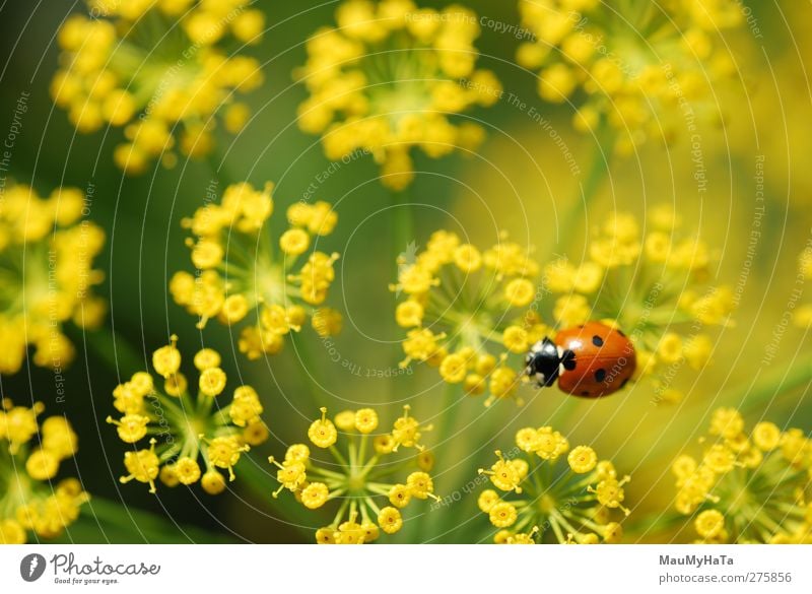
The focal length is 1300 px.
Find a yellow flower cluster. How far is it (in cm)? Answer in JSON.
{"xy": [645, 291], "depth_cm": 8.9}
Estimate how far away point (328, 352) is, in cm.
9.4
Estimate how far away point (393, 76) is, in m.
0.092
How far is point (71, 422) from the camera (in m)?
0.089
